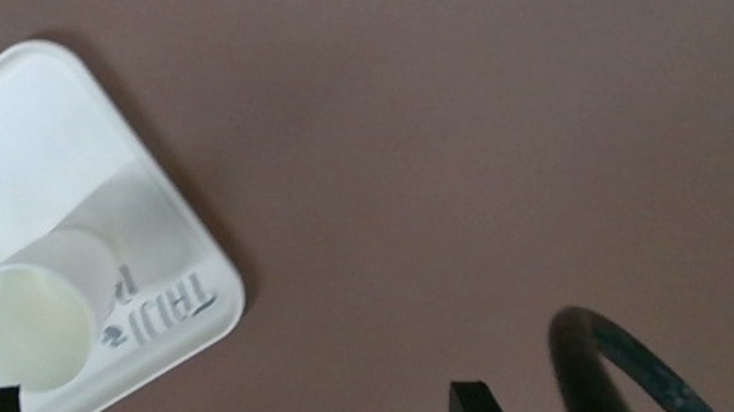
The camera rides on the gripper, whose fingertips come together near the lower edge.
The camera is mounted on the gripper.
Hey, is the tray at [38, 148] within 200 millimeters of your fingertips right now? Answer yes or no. no
